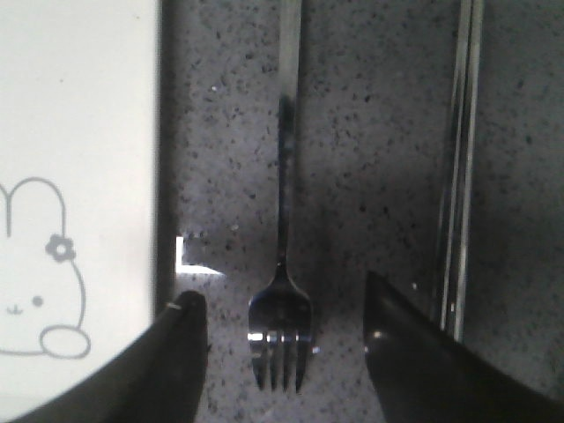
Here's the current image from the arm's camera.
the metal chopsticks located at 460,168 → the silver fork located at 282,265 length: 0.078 meters
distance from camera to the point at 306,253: 0.172 meters
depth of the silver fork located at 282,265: 0.172 meters
